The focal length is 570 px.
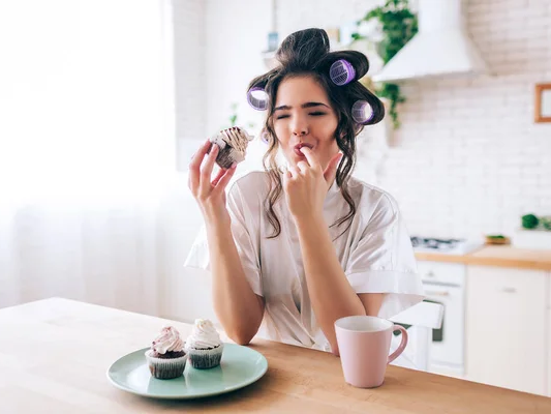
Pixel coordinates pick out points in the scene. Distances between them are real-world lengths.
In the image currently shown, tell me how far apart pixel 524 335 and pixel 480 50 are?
1.71 meters

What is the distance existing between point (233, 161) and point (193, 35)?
338 cm

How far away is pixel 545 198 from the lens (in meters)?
3.25

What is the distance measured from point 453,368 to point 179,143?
98.6 inches

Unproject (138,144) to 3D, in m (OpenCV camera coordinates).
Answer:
(-0.95, -0.43, 3.91)

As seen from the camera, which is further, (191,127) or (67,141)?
(191,127)

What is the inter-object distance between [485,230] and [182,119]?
2337 millimetres

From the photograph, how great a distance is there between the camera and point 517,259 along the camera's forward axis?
9.04ft

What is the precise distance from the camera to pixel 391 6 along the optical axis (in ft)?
11.8

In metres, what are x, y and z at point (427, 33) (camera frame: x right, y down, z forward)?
(0.87, -0.99, 3.23)

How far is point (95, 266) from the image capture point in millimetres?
3657

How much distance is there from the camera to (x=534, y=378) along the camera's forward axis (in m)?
2.74

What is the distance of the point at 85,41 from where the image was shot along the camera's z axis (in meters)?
3.49

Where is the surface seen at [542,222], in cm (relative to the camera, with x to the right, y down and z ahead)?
(152, 9, 322)

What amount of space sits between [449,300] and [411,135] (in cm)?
118

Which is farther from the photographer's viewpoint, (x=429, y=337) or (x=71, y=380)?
(x=429, y=337)

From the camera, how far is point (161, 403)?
967 mm

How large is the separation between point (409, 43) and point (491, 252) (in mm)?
1264

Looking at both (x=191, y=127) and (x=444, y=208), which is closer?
(x=444, y=208)

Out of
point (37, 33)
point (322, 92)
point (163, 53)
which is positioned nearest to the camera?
point (322, 92)

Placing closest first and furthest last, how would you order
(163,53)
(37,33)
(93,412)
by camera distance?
(93,412)
(37,33)
(163,53)

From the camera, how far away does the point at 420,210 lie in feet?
11.9

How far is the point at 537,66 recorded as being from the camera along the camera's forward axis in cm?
326
